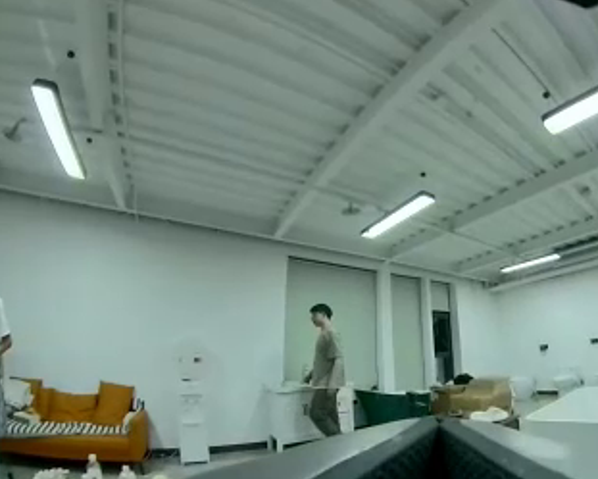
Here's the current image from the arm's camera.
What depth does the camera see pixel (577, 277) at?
3.52 meters.

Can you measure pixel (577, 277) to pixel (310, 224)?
4.78 meters.

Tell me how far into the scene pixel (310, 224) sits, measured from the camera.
4.01 meters.

